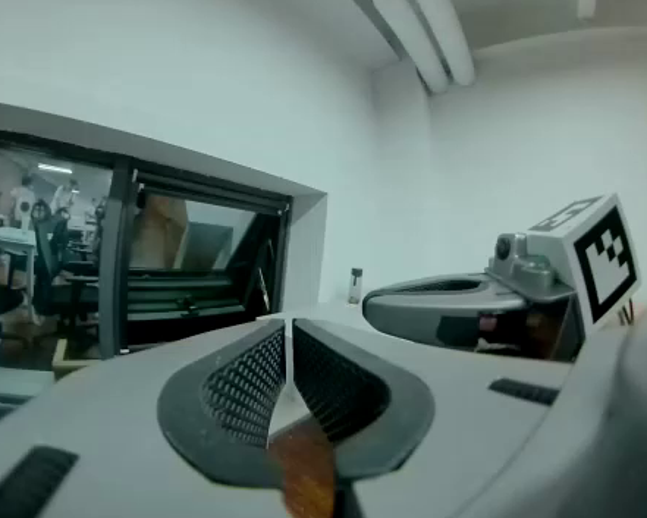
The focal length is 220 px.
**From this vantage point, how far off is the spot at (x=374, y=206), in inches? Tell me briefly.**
In camera coordinates, the spot at (x=374, y=206) has a depth of 62.7 in.

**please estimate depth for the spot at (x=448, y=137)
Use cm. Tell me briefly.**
Seen from the camera, the spot at (x=448, y=137) lies at a depth of 145.4 cm.

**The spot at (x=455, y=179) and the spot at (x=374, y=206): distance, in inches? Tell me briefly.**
Between the spot at (x=455, y=179) and the spot at (x=374, y=206), the distance is 24.8 in.

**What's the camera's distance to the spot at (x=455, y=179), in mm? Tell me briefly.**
Measured from the camera, the spot at (x=455, y=179) is 1461 mm away.

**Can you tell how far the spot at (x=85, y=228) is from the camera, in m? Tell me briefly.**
The estimated depth of the spot at (x=85, y=228) from the camera is 0.527 m.

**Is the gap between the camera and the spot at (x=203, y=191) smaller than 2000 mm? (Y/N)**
Y

